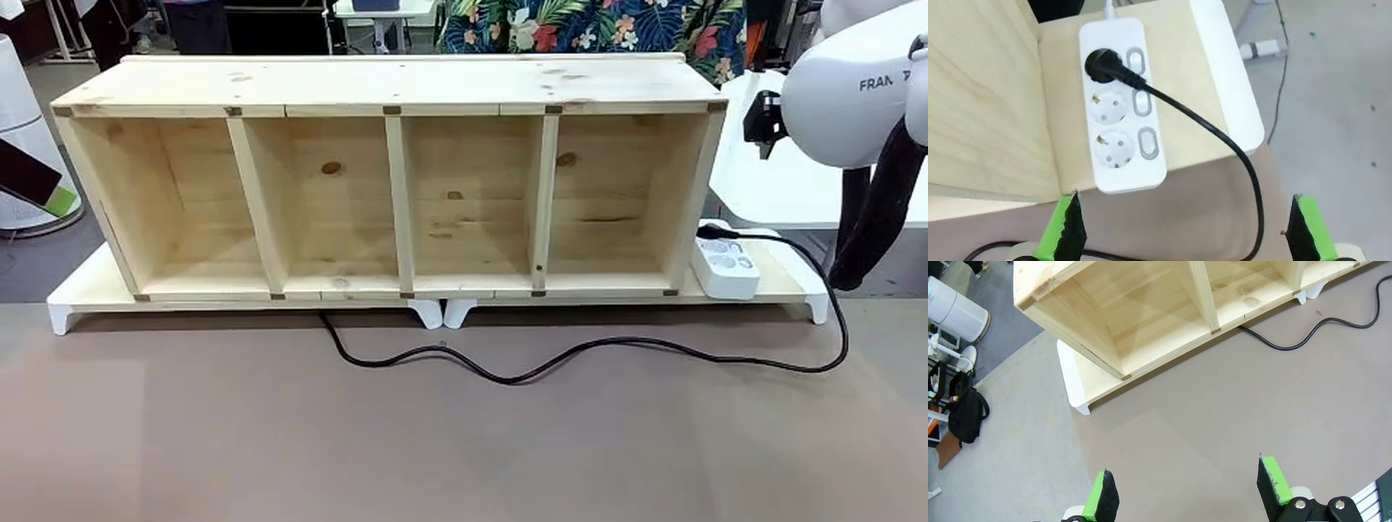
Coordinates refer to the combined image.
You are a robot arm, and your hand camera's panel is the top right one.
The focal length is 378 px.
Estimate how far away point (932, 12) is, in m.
0.14
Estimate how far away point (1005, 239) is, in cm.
39.8
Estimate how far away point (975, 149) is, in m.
0.17
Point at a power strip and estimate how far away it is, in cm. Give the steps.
Location: (1121, 121)
Opposite edges: (1105, 18), (1132, 190)
Size in the image = sqrt((1132 - 1105)^2 + (190 - 18)^2) = 174 px
Actual size: about 17.7 cm
Depth = focal length * actual size / size in the image = 378 * 17.7 / 174 = 38.5 cm
